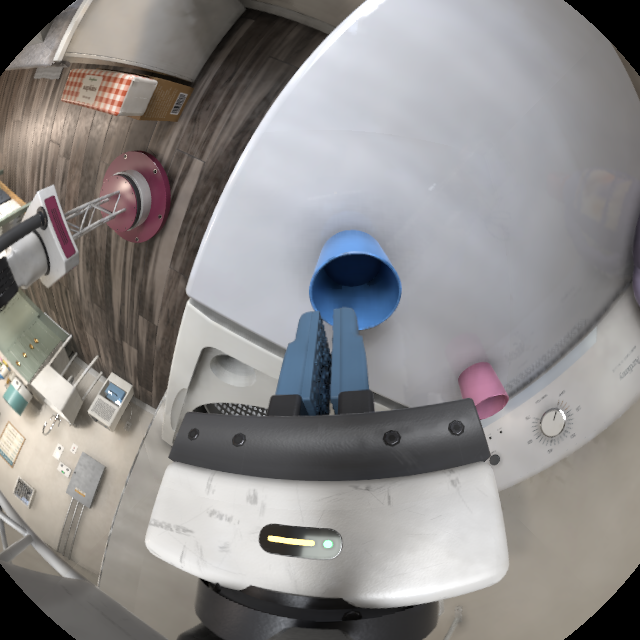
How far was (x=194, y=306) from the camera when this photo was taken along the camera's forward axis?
27.7 cm

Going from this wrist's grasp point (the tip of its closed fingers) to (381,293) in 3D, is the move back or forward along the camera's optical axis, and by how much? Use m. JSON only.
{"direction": "forward", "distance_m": 0.074}

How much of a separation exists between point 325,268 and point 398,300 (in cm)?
8.3

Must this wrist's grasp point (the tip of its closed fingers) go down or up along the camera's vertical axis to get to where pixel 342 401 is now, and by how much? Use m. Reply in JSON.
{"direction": "down", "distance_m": 0.017}

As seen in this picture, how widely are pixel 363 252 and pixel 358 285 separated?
8.5 centimetres

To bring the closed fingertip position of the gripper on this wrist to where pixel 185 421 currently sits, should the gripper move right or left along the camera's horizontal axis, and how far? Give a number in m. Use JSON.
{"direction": "left", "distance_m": 0.054}

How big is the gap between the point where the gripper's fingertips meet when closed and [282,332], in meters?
0.162

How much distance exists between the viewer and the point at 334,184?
18.0 cm

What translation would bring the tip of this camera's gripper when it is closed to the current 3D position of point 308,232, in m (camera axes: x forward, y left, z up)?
(0.077, 0.017, 0.088)

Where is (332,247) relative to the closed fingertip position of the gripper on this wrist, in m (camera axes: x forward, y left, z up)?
(0.045, -0.002, 0.064)

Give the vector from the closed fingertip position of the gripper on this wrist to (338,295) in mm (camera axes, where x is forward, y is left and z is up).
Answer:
(92, -10, 32)

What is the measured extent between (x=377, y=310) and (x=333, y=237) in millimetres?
73

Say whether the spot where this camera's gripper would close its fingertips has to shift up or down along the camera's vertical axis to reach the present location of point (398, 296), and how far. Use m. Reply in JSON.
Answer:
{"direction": "up", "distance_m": 0.027}

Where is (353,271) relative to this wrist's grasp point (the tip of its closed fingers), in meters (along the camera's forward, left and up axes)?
(0.097, -0.025, 0.056)

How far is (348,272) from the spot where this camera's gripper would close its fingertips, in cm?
11.4

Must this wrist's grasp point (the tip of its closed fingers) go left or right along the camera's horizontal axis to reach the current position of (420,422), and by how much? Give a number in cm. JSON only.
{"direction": "right", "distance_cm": 2.0}

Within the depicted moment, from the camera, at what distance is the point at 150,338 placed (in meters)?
1.693

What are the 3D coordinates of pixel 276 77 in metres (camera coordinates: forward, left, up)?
(0.652, 0.186, 1.036)

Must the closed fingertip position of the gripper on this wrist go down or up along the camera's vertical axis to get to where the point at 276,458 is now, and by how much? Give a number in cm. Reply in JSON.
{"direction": "down", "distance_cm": 2.8}

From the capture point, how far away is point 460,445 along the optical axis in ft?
0.159
